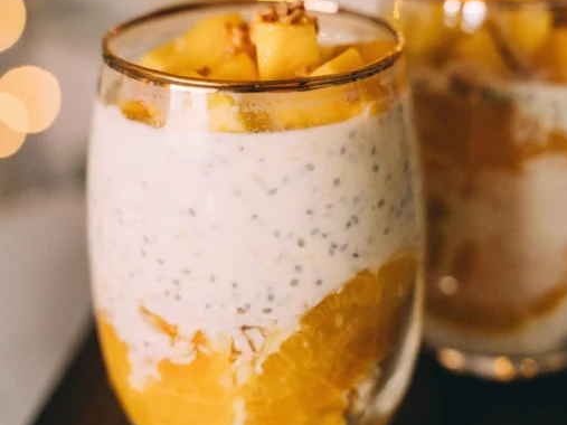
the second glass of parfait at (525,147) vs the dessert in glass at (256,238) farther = the second glass of parfait
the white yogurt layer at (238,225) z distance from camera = 11.0 inches
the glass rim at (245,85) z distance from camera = 10.8 inches
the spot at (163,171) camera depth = 11.1 inches
